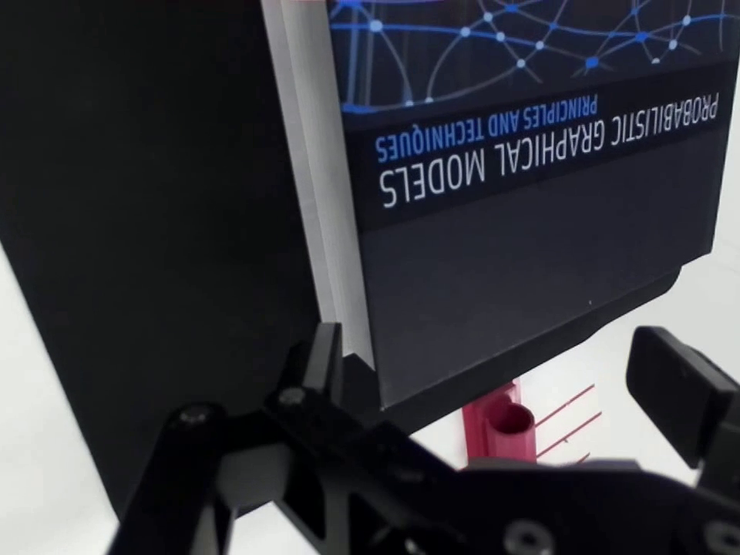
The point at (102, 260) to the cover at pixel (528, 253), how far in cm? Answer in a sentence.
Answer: It comes to 14.9 centimeters.
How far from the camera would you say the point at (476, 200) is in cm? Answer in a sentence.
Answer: The point at (476, 200) sits about 17.8 centimeters away.
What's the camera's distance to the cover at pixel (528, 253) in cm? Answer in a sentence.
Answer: That's 19.9 centimeters.
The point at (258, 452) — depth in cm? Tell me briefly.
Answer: Approximately 10.6 centimeters.
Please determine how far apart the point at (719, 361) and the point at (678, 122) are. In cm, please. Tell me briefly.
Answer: 31.9 centimeters or so.
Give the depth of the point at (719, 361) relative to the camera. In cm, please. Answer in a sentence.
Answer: That's 45.3 centimeters.
